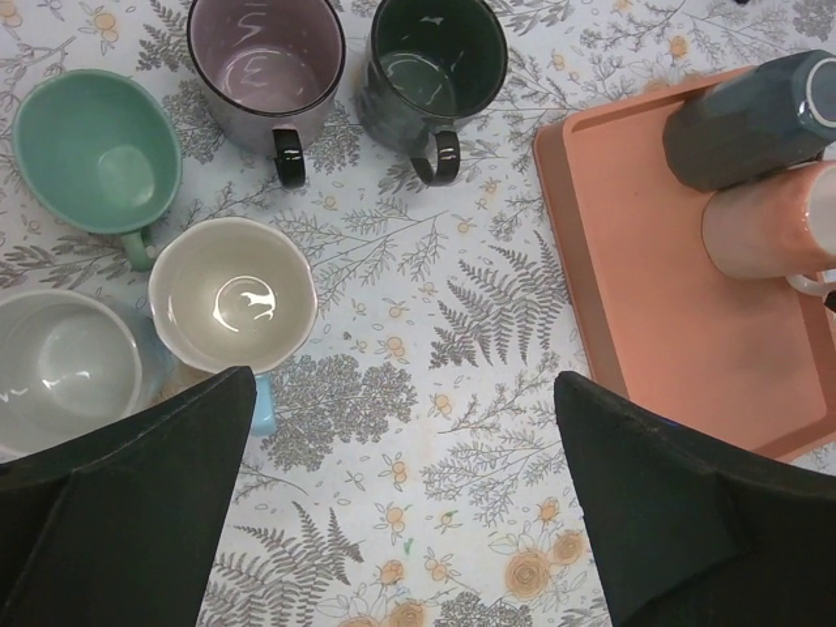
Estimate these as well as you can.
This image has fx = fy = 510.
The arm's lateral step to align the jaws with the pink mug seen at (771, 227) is 11.0 inches to the right.
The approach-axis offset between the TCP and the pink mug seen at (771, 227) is 8.7 inches.
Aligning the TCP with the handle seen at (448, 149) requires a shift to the right.
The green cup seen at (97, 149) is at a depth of 13.2 inches.
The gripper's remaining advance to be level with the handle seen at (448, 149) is 8.3 inches.
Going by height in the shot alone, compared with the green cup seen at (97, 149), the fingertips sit lower.
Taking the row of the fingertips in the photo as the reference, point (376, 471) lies below it.
